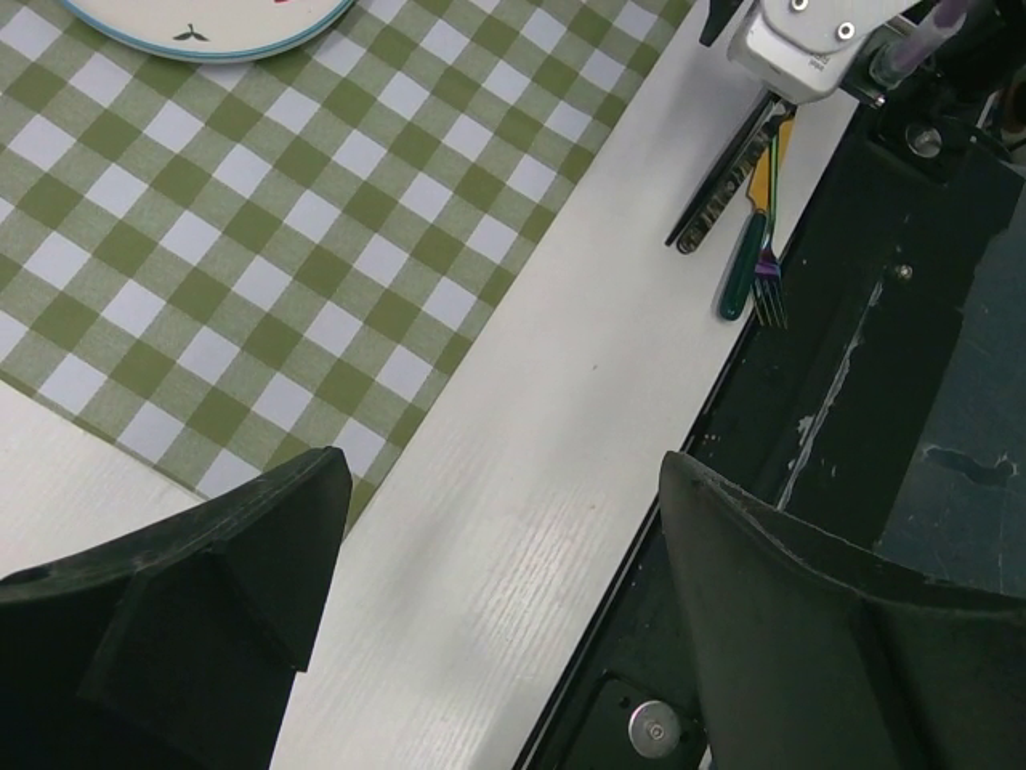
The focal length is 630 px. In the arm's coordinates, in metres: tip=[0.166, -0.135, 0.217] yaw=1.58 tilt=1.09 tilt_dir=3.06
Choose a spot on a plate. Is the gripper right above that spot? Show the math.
Plate: at (189, 31)
Where the gripper would land: (446, 489)
Error right in the picture: about -0.162 m
Error up in the picture: about 0.263 m
Picture right, in the arm's axes = (cos(yaw), sin(yaw)) = (cos(1.58), sin(1.58)) = (-0.009, 1.000)
Picture up, in the arm's axes = (-sin(yaw), cos(yaw)) = (-1.000, -0.009)
Move = error right * picture right + error up * picture up = -0.162 * (-0.009, 1.000) + 0.263 * (-1.000, -0.009) = (-0.262, -0.164) m
New position = tip + move = (0.166, -0.135) + (-0.262, -0.164) = (-0.096, -0.299) m
Distance to move = sqrt((-0.262)^2 + (-0.164)^2) = 0.309 m
Lined up (within 0.02 m)? 0.309 >= 0.02, so no
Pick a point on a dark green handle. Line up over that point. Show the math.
Dark green handle: at (743, 271)
Where the gripper would land: (446, 489)
Error right in the picture: about 0.184 m
Error up in the picture: about 0.141 m
Picture right, in the arm's axes = (cos(yaw), sin(yaw)) = (cos(1.58), sin(1.58)) = (-0.009, 1.000)
Picture up, in the arm's axes = (-sin(yaw), cos(yaw)) = (-1.000, -0.009)
Move = error right * picture right + error up * picture up = 0.184 * (-0.009, 1.000) + 0.141 * (-1.000, -0.009) = (-0.143, 0.183) m
New position = tip + move = (0.166, -0.135) + (-0.143, 0.183) = (0.023, 0.048) m
Distance to move = sqrt((-0.143)^2 + 0.183^2) = 0.232 m
Lined up already (within 0.02 m)? 0.232 >= 0.02, so no
